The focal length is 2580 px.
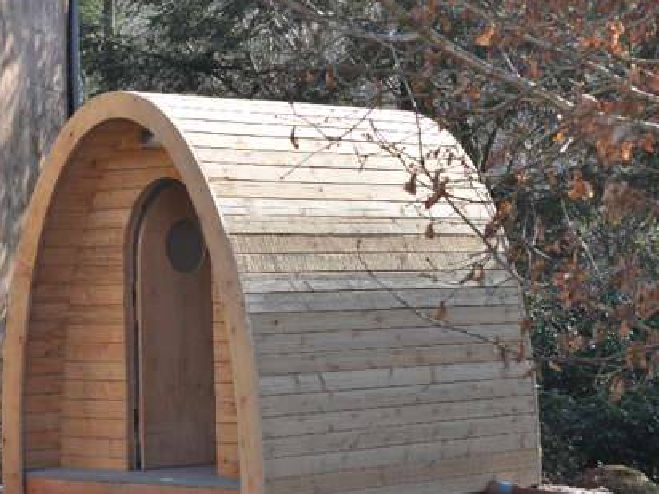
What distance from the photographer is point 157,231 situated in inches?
633

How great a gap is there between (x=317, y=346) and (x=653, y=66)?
376 centimetres

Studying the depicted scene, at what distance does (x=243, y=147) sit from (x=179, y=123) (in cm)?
53

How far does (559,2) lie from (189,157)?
16.2 ft

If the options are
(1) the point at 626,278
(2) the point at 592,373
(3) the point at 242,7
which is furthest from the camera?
(3) the point at 242,7

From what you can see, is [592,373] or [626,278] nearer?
[626,278]

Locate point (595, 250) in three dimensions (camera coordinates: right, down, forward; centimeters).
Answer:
(192, 2, 1860)

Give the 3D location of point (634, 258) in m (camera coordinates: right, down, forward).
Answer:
(1.10, 0.04, 9.34)

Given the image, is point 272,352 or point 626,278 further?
point 272,352

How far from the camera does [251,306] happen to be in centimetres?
1386

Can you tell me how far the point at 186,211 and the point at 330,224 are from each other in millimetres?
1489

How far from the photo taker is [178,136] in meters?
14.3

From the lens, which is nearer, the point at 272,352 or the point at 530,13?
the point at 530,13

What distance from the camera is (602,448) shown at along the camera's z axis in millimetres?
21556

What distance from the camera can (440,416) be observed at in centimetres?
1525

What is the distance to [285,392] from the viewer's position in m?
13.9

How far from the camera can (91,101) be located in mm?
15141

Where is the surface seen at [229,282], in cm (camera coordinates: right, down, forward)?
(-54, 19, 1389)

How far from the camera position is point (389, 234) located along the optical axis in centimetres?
1554

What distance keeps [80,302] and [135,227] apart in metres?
0.64

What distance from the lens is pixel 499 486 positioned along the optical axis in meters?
15.5

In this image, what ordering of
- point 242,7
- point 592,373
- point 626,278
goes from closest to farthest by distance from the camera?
point 626,278
point 592,373
point 242,7

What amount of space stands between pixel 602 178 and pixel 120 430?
9122mm
